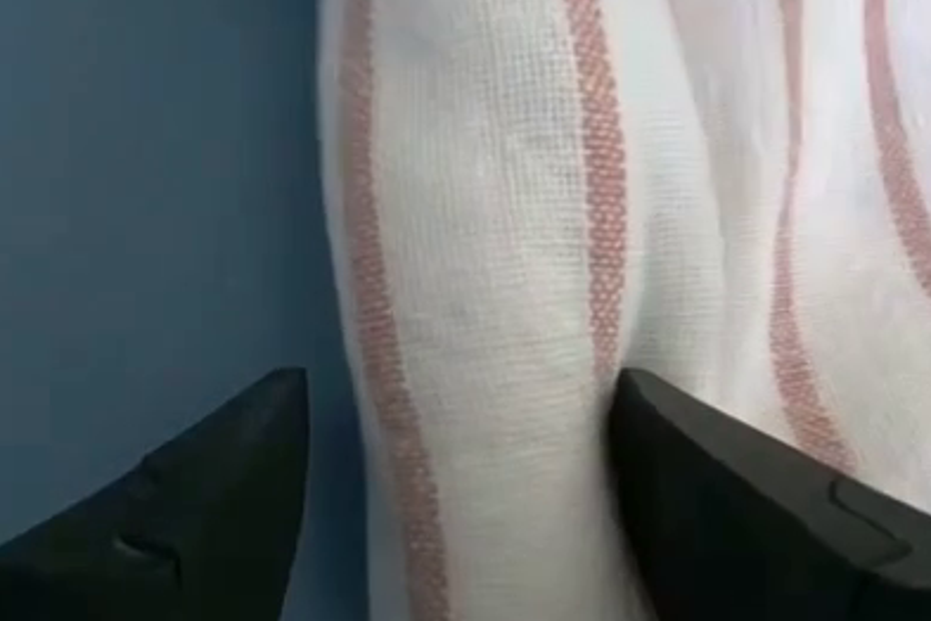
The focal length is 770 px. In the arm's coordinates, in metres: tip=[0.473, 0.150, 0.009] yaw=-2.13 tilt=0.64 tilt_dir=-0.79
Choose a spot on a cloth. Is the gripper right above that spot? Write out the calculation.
Cloth: pixel (735, 69)
Going straight down, the gripper lands at: (468, 396)
Gap right in the picture ≈ 0.045 m
Gap up in the picture ≈ 0.054 m
Picture right, in the arm's axes = (cos(yaw), sin(yaw)) = (cos(-2.13), sin(-2.13)) = (-0.531, -0.848)
Picture up, in the arm's axes = (-sin(yaw), cos(yaw)) = (0.848, -0.531)
Move = gap right * picture right + gap up * picture up = 0.045 * (-0.531, -0.848) + 0.054 * (0.848, -0.531) = (0.022, -0.067) m
Target = tip + move = (0.473, 0.150) + (0.022, -0.067) = (0.495, 0.083) m
Length of the move = sqrt(0.022^2 + (-0.067)^2) = 0.071 m
Lined up (within 0.02 m)? 0.071 >= 0.02, so no
